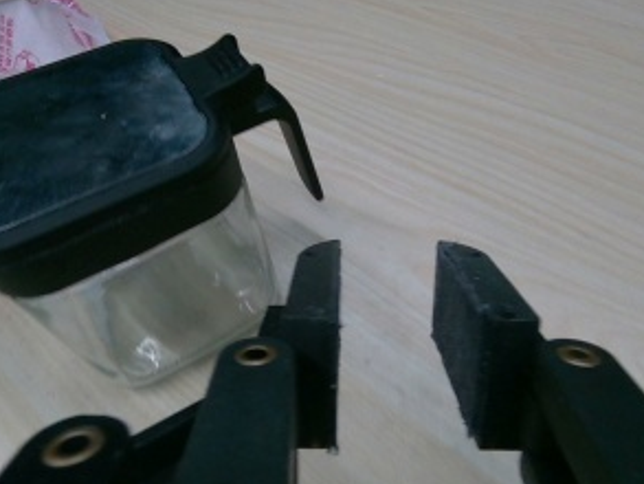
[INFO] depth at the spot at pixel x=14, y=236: 11 centimeters
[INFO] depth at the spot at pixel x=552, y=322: 18 centimeters
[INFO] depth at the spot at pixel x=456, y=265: 9 centimeters
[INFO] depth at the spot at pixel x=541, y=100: 26 centimeters
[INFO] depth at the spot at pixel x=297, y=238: 21 centimeters
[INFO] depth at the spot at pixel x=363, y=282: 20 centimeters
